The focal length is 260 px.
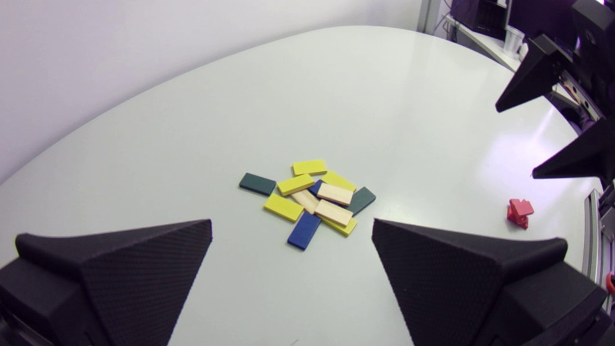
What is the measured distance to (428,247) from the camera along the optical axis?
0.070 metres

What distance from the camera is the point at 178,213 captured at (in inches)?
11.36

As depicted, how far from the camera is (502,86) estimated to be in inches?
22.77

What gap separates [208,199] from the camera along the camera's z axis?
0.305 metres

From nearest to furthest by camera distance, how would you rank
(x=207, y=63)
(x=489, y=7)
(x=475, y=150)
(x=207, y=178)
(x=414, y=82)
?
(x=207, y=178) → (x=475, y=150) → (x=414, y=82) → (x=207, y=63) → (x=489, y=7)

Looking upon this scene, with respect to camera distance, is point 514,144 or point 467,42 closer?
point 514,144

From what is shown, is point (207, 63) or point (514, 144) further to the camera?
point (207, 63)

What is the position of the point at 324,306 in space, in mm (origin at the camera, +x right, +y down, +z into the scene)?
(18, 128, 228)

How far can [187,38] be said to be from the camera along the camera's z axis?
50.2 cm

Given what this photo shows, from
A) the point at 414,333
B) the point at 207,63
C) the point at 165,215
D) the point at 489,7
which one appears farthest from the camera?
the point at 489,7

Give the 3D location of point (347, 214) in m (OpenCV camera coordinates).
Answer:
(0.044, 0.047, 0.288)

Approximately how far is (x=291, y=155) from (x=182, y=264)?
11.32 inches

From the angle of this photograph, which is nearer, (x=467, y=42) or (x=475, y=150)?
(x=475, y=150)

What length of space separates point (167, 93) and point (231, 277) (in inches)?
16.31

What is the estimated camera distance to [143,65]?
0.461 m

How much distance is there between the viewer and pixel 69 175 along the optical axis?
0.312m

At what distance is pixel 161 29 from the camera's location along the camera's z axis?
17.43 inches

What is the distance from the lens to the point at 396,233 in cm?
9.0

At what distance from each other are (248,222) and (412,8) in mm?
1373

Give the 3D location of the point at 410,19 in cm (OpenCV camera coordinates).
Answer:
(56.7, -80.2, 114.7)

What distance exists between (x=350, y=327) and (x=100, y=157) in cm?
44.6

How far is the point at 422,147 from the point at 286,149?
20.9 centimetres

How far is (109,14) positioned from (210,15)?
0.796 ft
